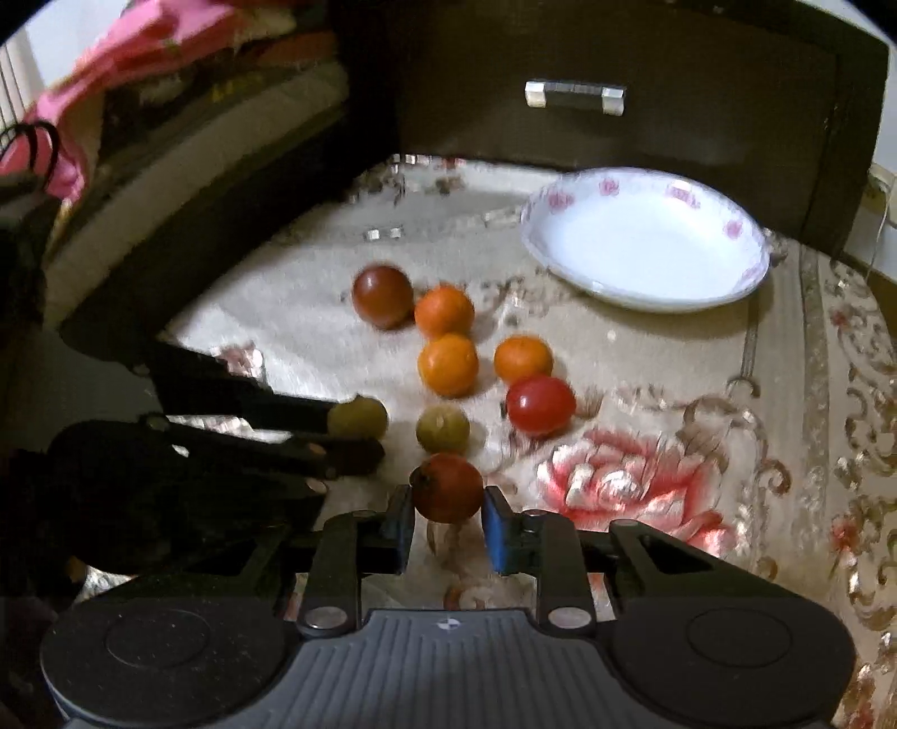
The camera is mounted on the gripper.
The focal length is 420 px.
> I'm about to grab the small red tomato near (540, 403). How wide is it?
1.3 in
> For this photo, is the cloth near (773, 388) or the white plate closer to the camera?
the cloth
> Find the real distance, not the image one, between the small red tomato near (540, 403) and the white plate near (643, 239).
7.1 in
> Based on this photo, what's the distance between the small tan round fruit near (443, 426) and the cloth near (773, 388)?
7.4 in
